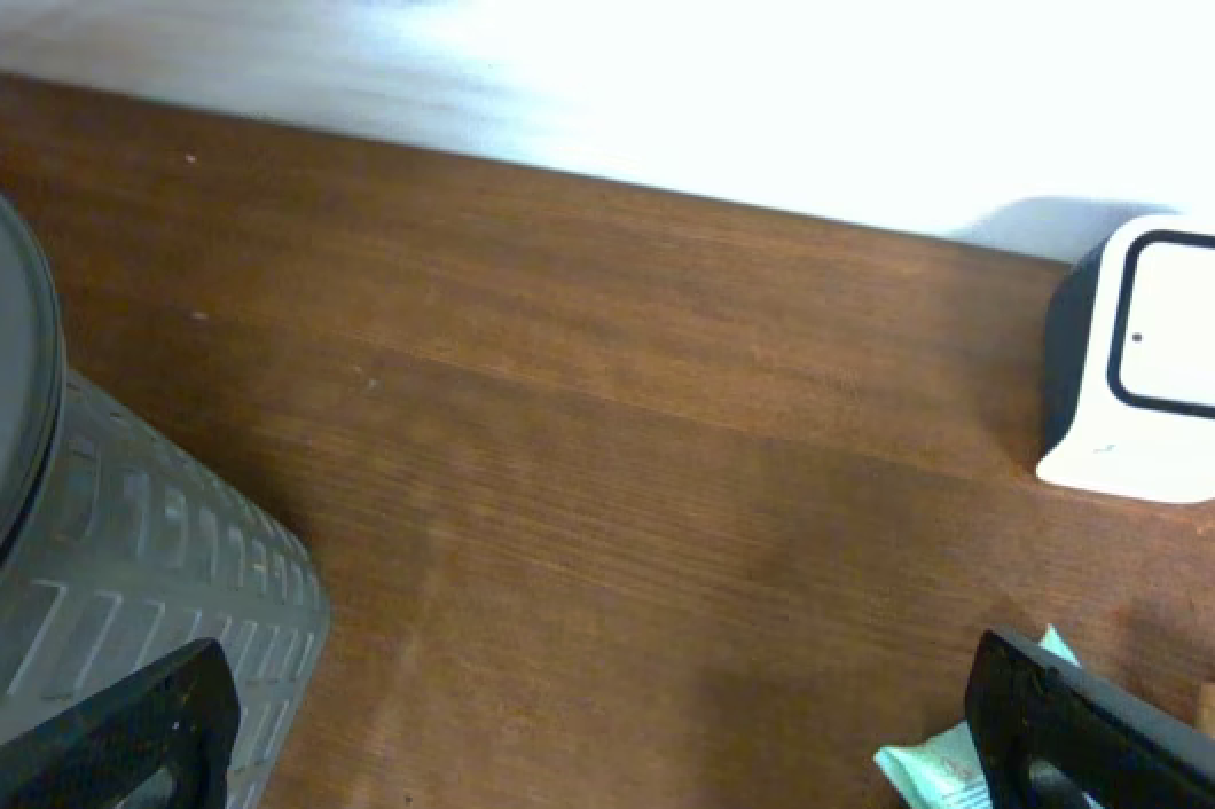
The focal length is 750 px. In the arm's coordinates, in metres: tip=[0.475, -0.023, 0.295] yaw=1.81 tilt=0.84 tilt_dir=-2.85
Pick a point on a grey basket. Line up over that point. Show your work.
Grey basket: pixel (83, 558)
Where the gripper would land: (635, 702)
Offset right in the picture ≈ -0.135 m
Offset up in the picture ≈ 0.030 m
Picture right, in the arm's axes = (cos(yaw), sin(yaw)) = (cos(1.81), sin(1.81)) = (-0.237, 0.972)
Picture up, in the arm's axes = (-sin(yaw), cos(yaw)) = (-0.972, -0.237)
Move = offset right × picture right + offset up × picture up = -0.135 × (-0.237, 0.972) + 0.030 × (-0.972, -0.237) = (0.003, -0.138) m
Target = tip + move = (0.475, -0.023) + (0.003, -0.138) = (0.478, -0.161) m
Distance to move = √(0.003² + (-0.138)²) = 0.138 m
Lined up before the move (within 0.02 m)? 0.138 ≥ 0.02, so no
